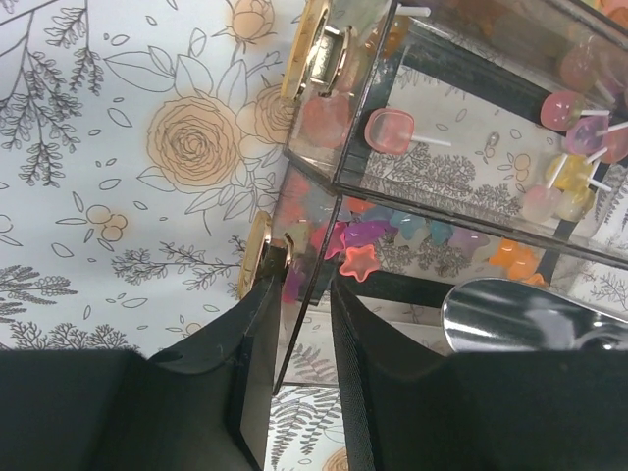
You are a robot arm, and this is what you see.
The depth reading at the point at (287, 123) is 6.8 inches.
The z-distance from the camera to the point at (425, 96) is 7.3 inches.
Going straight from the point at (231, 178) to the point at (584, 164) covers 8.2 inches.
